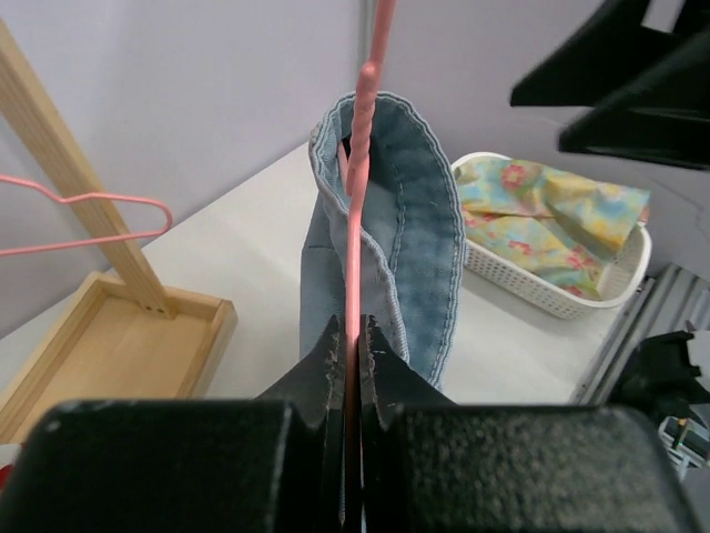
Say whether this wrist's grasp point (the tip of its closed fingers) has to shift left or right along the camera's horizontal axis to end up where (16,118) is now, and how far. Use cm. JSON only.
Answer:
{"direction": "left", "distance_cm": 31.3}

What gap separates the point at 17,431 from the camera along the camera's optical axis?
567 millimetres

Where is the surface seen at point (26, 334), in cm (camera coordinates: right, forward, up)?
(-50.8, 65.5, -9.9)

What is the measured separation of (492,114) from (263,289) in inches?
22.16

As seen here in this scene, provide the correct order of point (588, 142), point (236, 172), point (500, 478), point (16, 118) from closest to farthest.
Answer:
point (500, 478), point (588, 142), point (16, 118), point (236, 172)

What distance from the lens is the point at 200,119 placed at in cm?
72.1

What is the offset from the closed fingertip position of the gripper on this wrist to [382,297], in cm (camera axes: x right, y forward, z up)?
(1.2, 4.6, 0.5)

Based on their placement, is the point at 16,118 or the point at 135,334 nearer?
the point at 16,118

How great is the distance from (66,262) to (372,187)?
637 millimetres

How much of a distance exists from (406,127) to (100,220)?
425 millimetres

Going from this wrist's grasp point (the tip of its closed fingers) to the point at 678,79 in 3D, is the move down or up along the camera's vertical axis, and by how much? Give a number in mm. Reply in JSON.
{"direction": "up", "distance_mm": 109}

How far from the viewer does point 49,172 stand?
45.0cm

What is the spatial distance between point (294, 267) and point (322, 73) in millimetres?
427

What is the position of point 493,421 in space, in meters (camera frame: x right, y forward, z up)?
(0.010, 0.033, -0.012)

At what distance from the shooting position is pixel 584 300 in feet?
2.090

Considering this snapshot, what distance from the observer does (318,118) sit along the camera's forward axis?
96.5 cm

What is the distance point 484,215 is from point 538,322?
0.228m

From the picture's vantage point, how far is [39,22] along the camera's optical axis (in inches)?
19.14

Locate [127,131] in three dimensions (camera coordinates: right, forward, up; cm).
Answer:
(-34.2, 63.4, 20.4)

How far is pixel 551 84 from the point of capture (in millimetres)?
272

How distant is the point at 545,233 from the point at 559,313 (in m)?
0.160

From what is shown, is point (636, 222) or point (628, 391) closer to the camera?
point (628, 391)

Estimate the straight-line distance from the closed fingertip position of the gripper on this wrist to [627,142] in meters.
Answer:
0.185

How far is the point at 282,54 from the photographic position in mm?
786

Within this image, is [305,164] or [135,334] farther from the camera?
[305,164]

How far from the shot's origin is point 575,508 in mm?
30

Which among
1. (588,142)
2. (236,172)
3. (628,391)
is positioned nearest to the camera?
(588,142)
